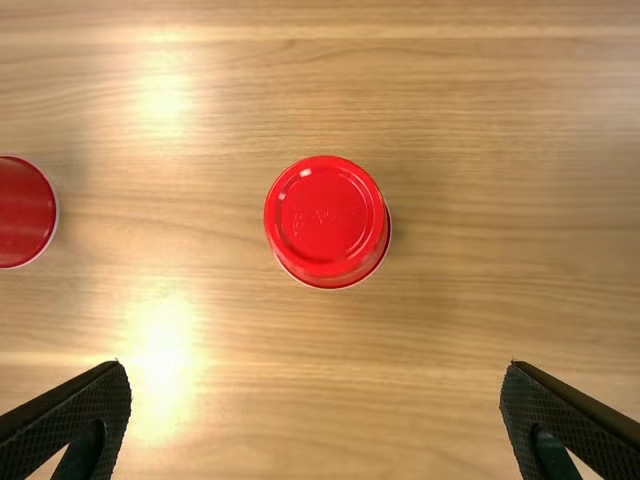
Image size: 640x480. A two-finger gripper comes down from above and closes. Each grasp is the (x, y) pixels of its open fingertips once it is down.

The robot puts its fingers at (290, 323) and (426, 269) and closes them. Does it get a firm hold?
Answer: No

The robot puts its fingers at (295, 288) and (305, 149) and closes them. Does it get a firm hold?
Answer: Yes

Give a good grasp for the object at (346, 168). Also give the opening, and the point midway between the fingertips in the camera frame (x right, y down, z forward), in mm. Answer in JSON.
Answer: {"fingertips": [[259, 250], [393, 192]], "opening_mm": 85, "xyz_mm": [7, -12, 227]}

